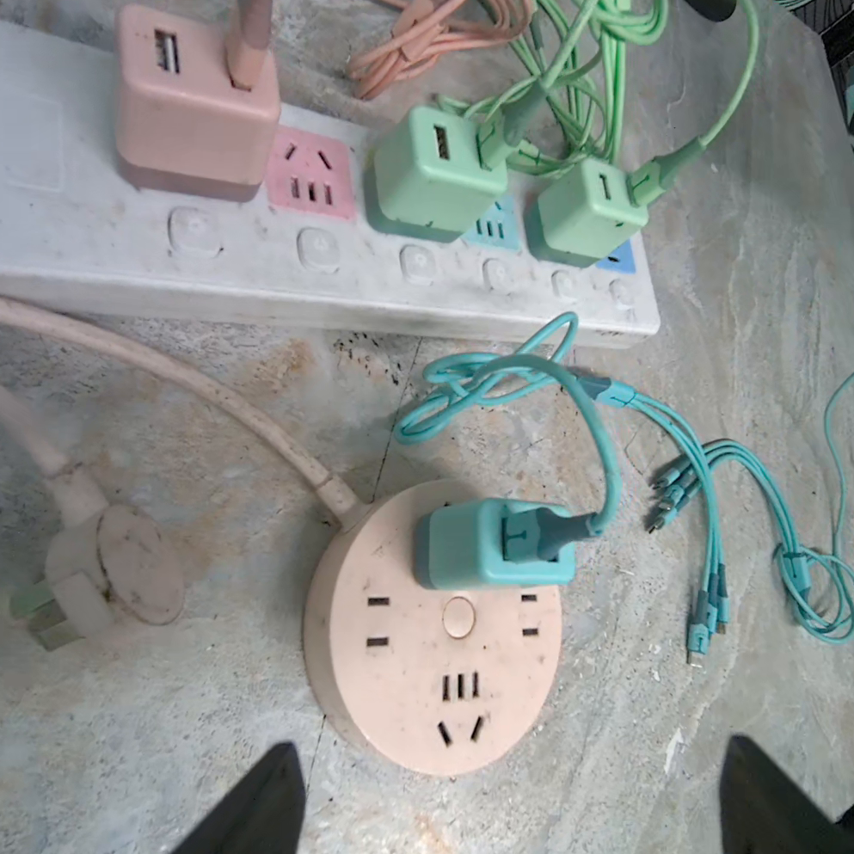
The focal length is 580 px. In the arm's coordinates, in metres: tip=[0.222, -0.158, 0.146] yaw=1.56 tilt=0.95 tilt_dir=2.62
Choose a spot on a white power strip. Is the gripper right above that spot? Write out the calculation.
White power strip: pixel (76, 241)
Spot straight below the gripper: (279, 700)
Gap right in the picture ≈ -0.083 m
Gap up in the picture ≈ 0.125 m
Picture right, in the arm's axes = (cos(yaw), sin(yaw)) = (cos(1.56), sin(1.56)) = (0.011, 1.000)
Picture up, in the arm's axes = (-sin(yaw), cos(yaw)) = (-1.000, 0.011)
Move = gap right * picture right + gap up * picture up = -0.083 * (0.011, 1.000) + 0.125 * (-1.000, 0.011) = (-0.126, -0.082) m
New position = tip + move = (0.222, -0.158) + (-0.126, -0.082) = (0.096, -0.240) m
Distance to move = sqrt((-0.126)^2 + (-0.082)^2) = 0.150 m
Lined up (within 0.02 m)? 0.150 >= 0.02, so no
